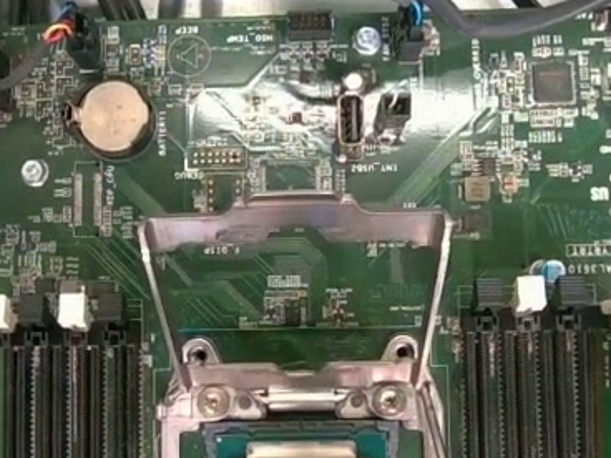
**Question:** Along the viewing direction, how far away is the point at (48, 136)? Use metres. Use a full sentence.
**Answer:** In this image, the depth of the point at (48, 136) is roughly 0.187 metres.

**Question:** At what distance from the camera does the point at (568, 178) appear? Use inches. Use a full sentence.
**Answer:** The estimated depth of the point at (568, 178) from the camera is 7.3 inches.

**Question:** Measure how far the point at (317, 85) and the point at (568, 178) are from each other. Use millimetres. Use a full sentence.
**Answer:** distance from the point at (317, 85) to the point at (568, 178) is roughly 74 millimetres

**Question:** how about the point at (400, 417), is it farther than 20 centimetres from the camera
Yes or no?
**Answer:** No

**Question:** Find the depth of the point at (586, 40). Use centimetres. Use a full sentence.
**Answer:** The z-distance from the camera to the point at (586, 40) is 19.2 centimetres.

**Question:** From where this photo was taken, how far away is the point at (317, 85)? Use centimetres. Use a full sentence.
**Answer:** The depth of the point at (317, 85) is 19.0 centimetres.

